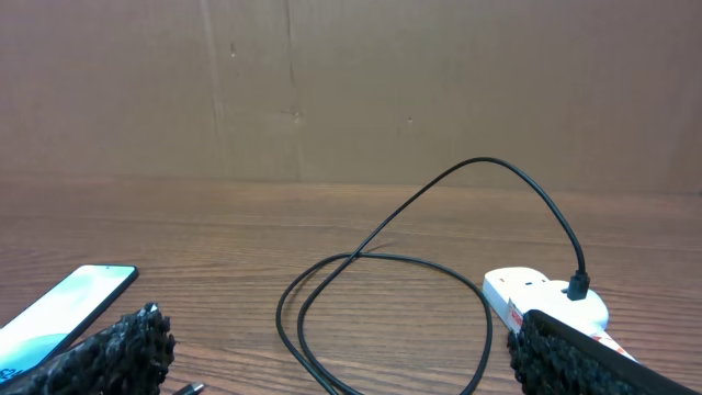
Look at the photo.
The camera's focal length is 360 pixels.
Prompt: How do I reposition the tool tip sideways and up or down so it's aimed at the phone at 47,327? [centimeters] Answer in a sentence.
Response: I'd say 28.4 centimeters left and 18.0 centimeters down.

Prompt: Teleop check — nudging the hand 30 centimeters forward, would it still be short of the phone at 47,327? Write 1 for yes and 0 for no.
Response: 0

